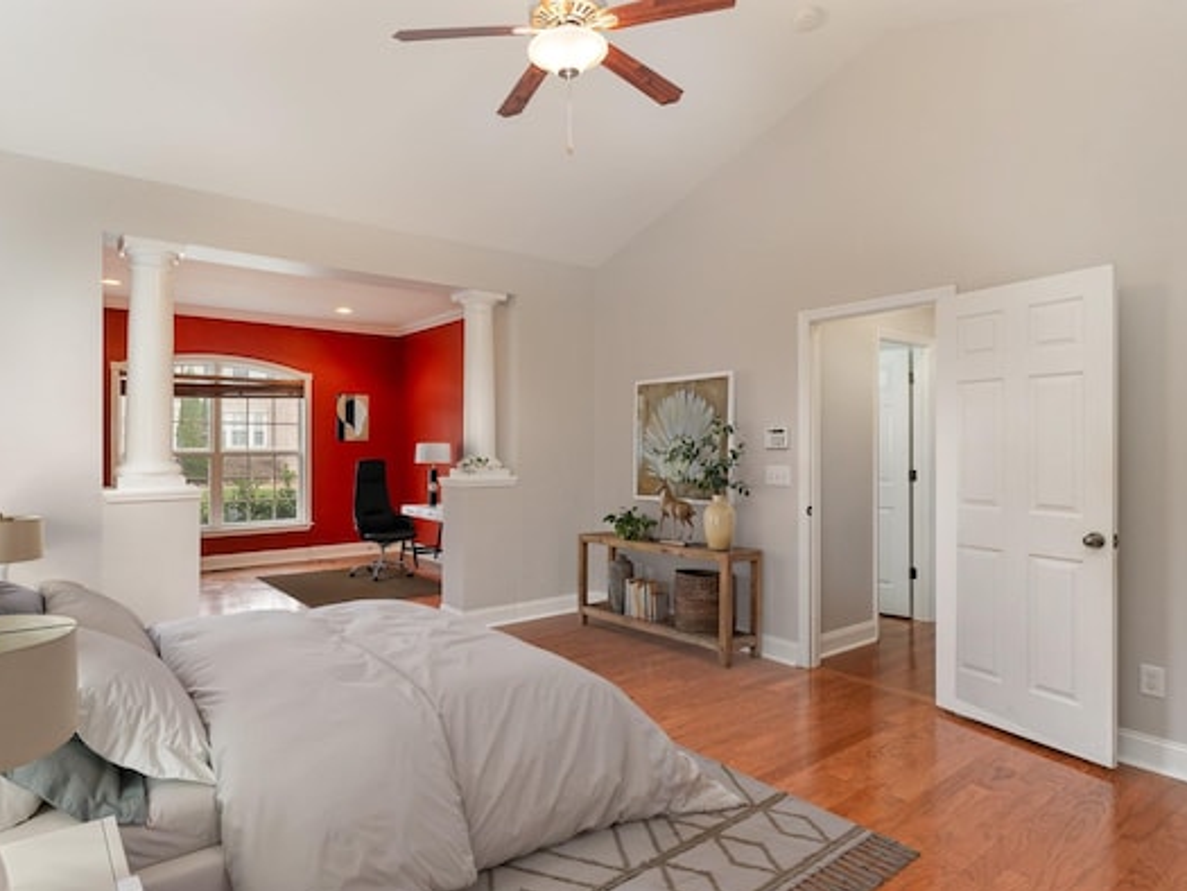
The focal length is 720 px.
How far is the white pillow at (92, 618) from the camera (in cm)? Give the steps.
Edges: (39, 589), (149, 631)
Physical size ≈ 36.5 cm
Size in pixels = √((149 - 39)² + (631 - 589)²) = 118 px
Distance = focal length · physical size / size in pixels = 720 · 36.5 / 118 = 222.7 cm
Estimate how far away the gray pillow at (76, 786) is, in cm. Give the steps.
Edges: (37, 759), (145, 823)
Physical size ≈ 28.1 cm
Size in pixels = √((145 - 37)² + (823 - 759)²) = 126 px
Distance = focal length · physical size / size in pixels = 720 · 28.1 / 126 = 160.6 cm
